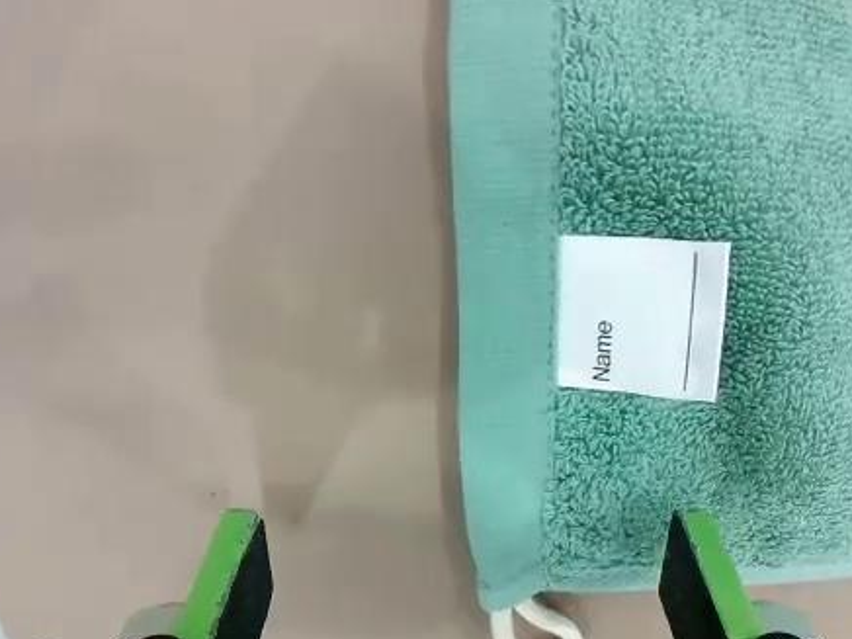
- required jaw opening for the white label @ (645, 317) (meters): 0.032
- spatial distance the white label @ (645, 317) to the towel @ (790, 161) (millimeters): 42
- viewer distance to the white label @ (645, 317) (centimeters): 13.2
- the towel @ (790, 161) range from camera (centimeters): 12.0
